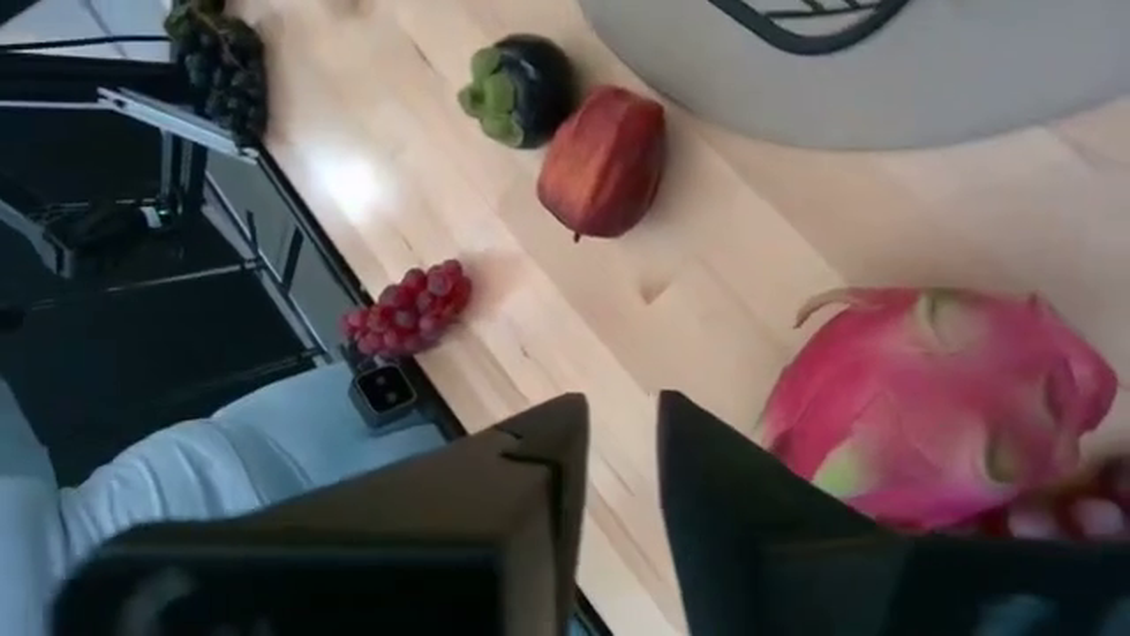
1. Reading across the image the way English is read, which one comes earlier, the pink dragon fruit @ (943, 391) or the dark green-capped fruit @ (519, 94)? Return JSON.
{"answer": "the dark green-capped fruit"}
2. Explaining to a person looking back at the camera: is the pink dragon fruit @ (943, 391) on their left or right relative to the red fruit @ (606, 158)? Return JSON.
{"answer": "left"}
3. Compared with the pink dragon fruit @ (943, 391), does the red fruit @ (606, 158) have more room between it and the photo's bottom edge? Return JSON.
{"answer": "yes"}
